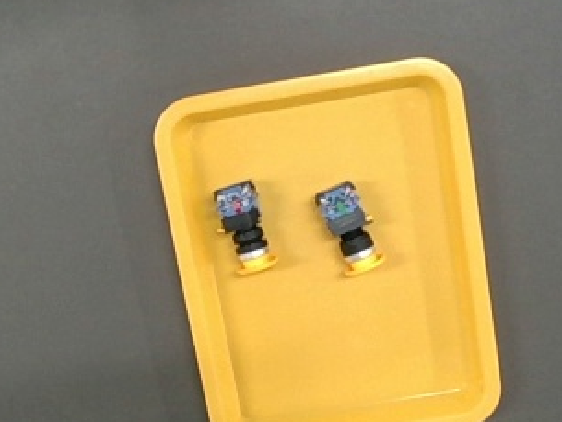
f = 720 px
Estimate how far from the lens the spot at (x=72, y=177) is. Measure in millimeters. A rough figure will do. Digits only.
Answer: 652
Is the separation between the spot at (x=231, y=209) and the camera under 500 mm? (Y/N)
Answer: N
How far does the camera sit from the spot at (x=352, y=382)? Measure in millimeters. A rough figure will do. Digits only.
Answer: 672
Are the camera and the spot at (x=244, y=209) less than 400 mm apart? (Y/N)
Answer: N
